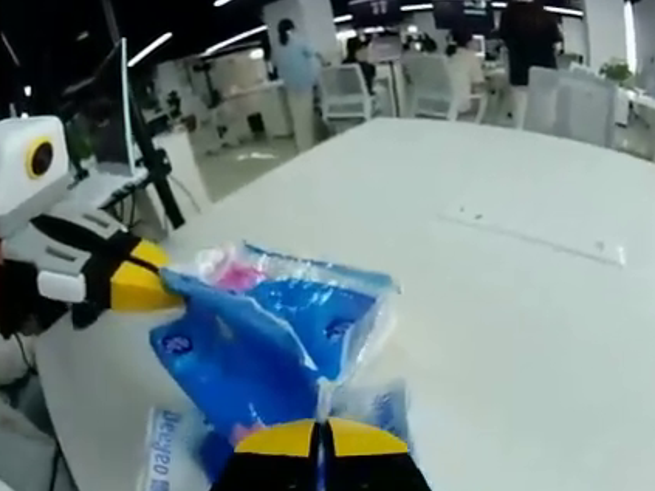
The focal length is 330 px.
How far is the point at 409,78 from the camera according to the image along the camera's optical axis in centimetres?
267.2

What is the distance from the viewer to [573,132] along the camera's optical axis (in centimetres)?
111.4

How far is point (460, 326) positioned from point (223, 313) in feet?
0.778

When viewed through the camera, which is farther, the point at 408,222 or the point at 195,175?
the point at 195,175

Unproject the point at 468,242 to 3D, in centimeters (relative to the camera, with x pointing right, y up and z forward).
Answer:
(18.9, 0.7, 41.4)

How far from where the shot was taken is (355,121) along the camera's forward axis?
2871mm

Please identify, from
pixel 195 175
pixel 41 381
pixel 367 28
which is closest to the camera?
pixel 41 381

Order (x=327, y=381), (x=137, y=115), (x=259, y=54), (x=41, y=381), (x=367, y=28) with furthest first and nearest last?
(x=259, y=54), (x=367, y=28), (x=137, y=115), (x=41, y=381), (x=327, y=381)

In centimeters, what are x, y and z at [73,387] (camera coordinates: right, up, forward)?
(-32.9, -17.8, 30.0)

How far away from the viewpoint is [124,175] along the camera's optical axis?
1.639ft

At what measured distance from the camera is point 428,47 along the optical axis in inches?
107.72

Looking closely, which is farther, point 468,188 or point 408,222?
point 468,188

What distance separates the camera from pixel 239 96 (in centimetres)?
438.8

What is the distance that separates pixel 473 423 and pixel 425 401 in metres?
0.046

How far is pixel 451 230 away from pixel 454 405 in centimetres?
27.0

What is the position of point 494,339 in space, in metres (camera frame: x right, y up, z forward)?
(0.162, -0.088, 0.277)

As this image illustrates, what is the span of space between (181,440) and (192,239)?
1.357 ft

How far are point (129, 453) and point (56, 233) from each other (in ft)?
0.714

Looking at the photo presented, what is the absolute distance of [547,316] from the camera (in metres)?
0.282

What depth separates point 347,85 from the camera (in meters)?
2.724

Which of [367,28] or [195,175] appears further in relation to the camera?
[367,28]

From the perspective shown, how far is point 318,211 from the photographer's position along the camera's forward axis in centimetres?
55.9

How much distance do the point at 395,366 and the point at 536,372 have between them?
0.134m
